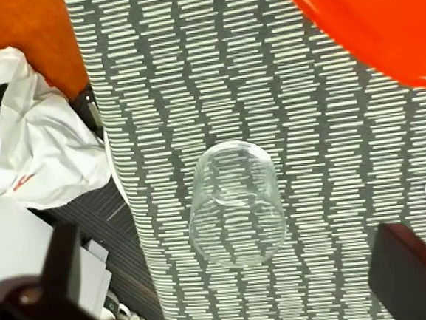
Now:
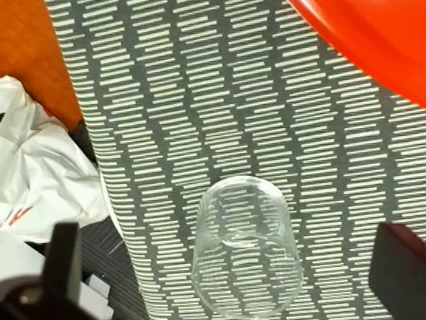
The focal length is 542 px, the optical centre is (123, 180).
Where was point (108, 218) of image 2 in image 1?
[109, 183]
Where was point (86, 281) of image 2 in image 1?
[85, 247]
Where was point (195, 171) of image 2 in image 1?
[192, 136]
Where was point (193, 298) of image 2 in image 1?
[189, 252]
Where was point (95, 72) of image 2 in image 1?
[103, 46]
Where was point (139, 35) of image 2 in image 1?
[143, 12]
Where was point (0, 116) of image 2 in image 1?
[3, 86]
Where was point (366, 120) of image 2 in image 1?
[345, 90]
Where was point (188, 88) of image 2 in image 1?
[187, 60]
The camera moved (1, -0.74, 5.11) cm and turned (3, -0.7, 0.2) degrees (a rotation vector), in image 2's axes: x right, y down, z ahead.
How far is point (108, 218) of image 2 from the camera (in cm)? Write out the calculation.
Match in image 1: (109, 183)
Lens distortion: small
With the camera's turn undone = (109, 183) rotated by (-3, 0.7, -0.2) degrees = (116, 211)
Disparity in x = 116 − 108 = 8 px, too small to triangulate
Depth by eye ≈ 114.3 cm
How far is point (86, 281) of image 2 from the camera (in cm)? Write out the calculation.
Match in image 1: (85, 247)
Lens distortion: small
With the camera's turn undone = (85, 247) rotated by (-3, 0.7, -0.2) degrees = (92, 276)
Disparity in x = 92 − 86 = 6 px, too small to triangulate
Depth by eye ≈ 119.6 cm
